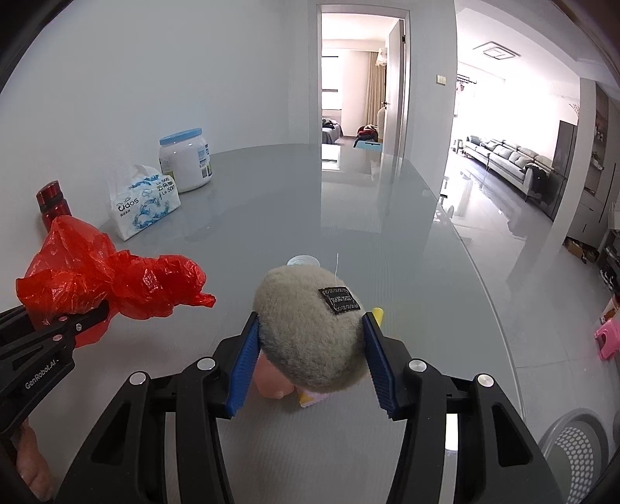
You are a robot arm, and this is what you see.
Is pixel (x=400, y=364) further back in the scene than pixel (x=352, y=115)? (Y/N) N
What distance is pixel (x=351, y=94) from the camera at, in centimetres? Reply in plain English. In camera coordinates, pixel (x=351, y=94) has a depth of 443.8 cm.
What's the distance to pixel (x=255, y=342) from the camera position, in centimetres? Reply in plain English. Pixel (x=255, y=342) sits 10.6 cm from the camera.
